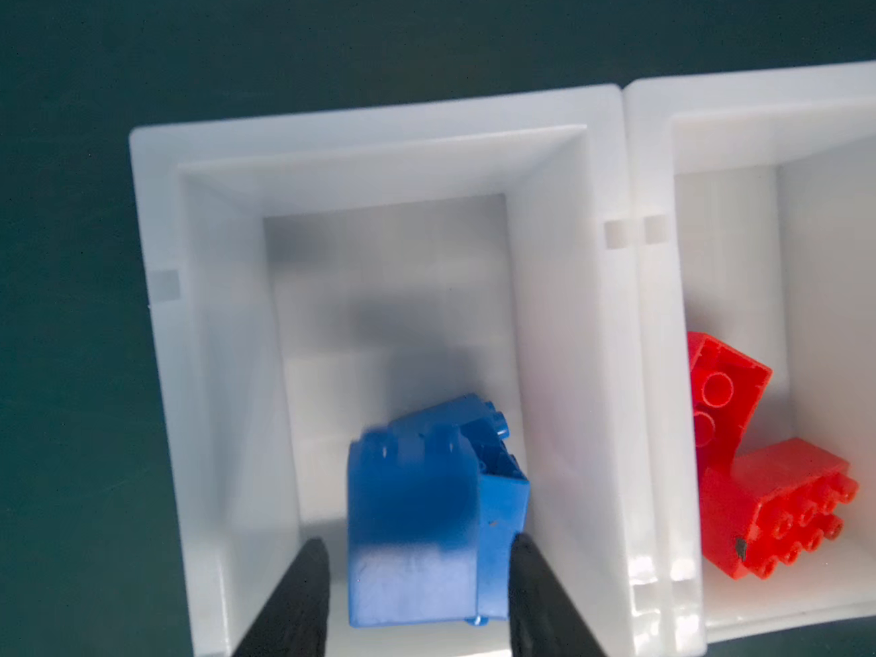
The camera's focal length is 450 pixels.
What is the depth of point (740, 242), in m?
0.196
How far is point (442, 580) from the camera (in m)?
0.124
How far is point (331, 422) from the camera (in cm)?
19.0
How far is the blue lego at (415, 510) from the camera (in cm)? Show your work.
Physical size ≈ 5.3 cm
Edge pixels: (348, 511), (526, 509)
Size in pixels = √((526 - 348)² + (511 - 509)²) = 178 px
Depth = focal length · physical size / size in pixels = 450 · 5.3 / 178 = 13.4 cm
